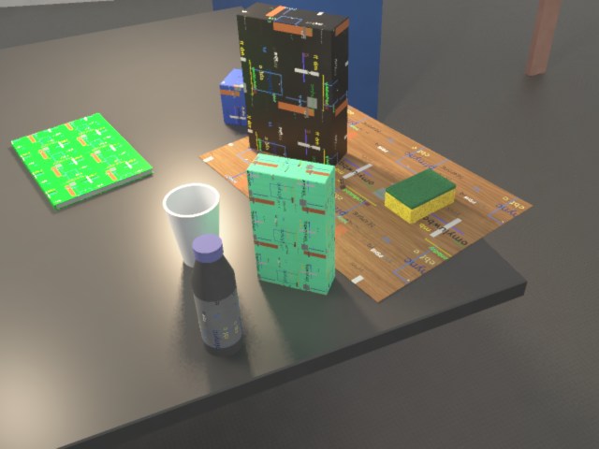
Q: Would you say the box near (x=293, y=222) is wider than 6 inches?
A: No
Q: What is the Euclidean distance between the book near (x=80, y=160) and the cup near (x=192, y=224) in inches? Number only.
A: 14.0
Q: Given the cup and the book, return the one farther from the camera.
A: book
